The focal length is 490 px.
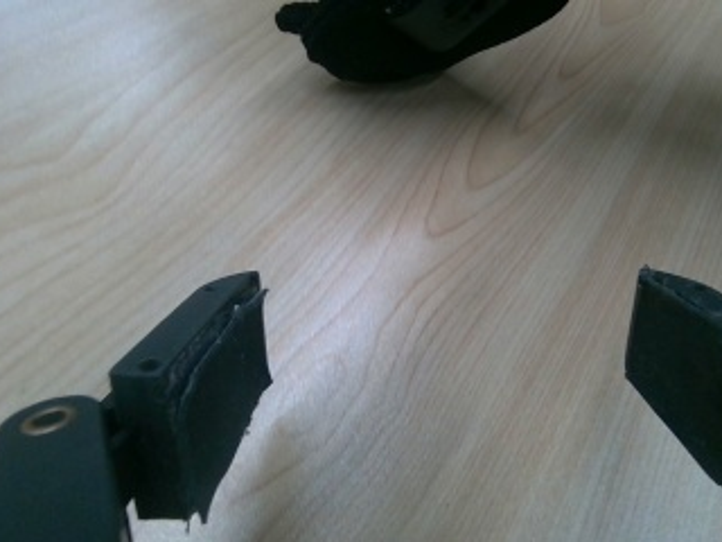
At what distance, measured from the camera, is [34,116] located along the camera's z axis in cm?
17.9

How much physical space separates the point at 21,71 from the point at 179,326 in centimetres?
17.2

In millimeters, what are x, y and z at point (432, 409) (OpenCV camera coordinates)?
(20, 38, 133)

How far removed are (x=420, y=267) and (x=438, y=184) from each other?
0.037m

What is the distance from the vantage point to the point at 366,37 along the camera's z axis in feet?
0.584

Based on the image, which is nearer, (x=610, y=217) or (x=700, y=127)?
(x=610, y=217)

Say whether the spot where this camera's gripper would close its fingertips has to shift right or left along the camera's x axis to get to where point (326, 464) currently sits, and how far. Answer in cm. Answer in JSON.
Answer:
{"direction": "left", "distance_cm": 2.7}

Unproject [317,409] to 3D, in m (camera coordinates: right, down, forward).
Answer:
(-0.011, 0.037, 0.131)

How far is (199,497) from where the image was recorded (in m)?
0.073

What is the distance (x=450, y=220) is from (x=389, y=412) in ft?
0.232

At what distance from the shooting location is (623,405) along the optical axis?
0.137m

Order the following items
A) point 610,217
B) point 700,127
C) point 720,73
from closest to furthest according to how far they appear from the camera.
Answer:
1. point 610,217
2. point 700,127
3. point 720,73

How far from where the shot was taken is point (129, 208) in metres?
0.161

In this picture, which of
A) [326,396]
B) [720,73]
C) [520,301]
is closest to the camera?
[326,396]

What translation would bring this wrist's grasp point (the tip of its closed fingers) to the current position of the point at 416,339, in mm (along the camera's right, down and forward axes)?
(-2, 14, 32)

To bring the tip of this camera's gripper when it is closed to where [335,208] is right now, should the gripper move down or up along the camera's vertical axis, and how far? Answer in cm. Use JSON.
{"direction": "up", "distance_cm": 2.8}

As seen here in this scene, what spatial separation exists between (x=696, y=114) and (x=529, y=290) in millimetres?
139

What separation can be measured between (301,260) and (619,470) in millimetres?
109

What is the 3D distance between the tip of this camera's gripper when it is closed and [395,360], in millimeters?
35

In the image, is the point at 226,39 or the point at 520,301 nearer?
the point at 520,301

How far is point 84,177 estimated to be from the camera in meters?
0.166

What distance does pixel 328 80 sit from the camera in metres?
0.203

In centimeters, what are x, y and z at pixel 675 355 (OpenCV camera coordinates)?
(5.4, 1.5, 8.0)

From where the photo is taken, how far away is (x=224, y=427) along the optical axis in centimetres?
8.1

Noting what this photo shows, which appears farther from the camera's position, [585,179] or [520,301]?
[585,179]

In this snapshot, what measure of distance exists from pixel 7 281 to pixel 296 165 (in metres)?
0.093

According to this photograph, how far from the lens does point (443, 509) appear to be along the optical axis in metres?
0.120
